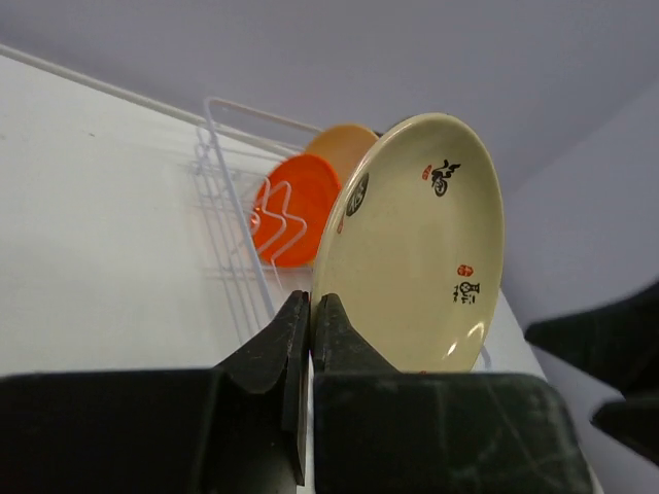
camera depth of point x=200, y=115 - 0.648m
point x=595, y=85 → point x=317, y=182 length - 0.638m
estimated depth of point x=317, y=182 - 0.500m
